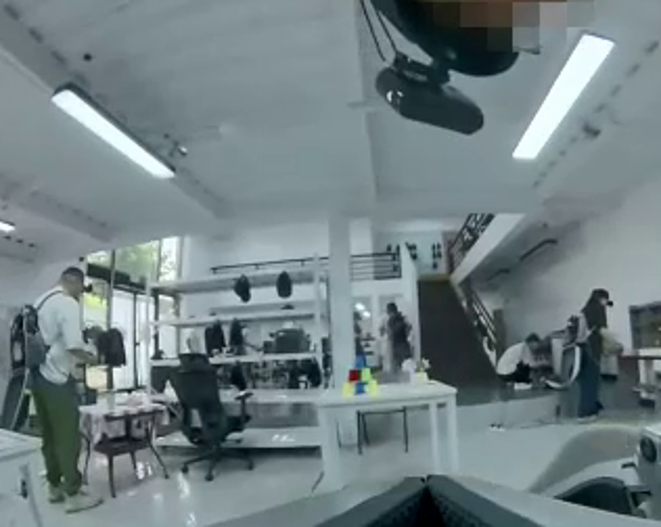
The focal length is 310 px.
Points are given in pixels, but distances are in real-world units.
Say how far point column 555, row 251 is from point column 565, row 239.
approx 32 centimeters

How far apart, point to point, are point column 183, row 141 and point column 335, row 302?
That's roughly 214 centimeters.

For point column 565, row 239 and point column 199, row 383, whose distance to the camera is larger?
It would be point column 565, row 239.

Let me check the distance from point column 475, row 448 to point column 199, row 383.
~250 centimeters

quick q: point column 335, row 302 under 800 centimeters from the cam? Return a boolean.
true

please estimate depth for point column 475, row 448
I'd say 236 centimeters.

